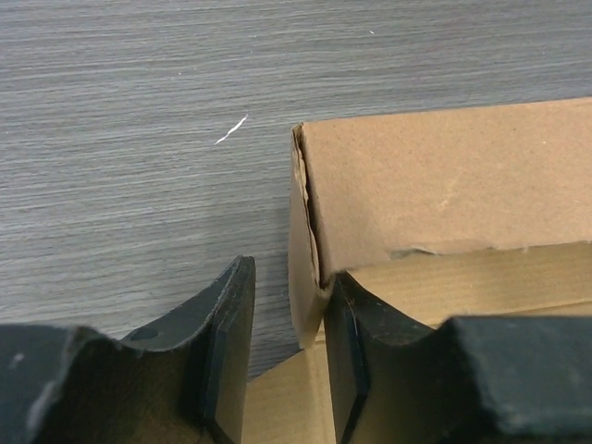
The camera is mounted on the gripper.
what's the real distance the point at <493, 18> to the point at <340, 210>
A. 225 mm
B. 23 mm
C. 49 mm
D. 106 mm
A.
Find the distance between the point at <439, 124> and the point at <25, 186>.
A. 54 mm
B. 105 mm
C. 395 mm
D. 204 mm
D.
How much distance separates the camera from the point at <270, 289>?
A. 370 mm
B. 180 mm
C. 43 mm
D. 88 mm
B.
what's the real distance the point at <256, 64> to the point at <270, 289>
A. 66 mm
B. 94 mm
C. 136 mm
C.
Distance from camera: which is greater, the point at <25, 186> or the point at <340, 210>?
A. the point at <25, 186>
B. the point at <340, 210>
A.
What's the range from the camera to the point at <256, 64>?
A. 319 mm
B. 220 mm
B.
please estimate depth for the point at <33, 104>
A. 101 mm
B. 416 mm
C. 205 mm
C.
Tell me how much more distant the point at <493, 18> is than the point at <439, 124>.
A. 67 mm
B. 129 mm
B.
